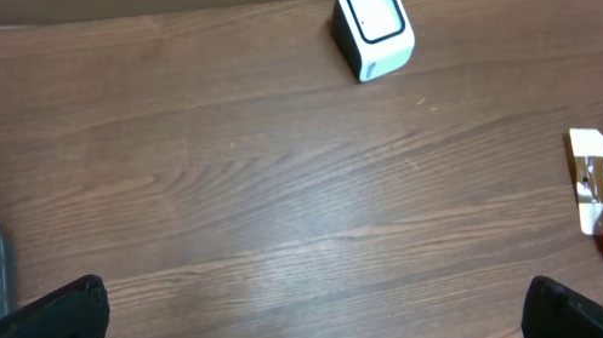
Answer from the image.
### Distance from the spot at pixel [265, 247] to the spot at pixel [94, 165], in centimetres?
25 cm.

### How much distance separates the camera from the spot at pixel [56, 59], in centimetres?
56 cm.

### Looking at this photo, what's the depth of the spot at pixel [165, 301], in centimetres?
47 cm.

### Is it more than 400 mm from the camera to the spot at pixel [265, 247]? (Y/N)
Y.

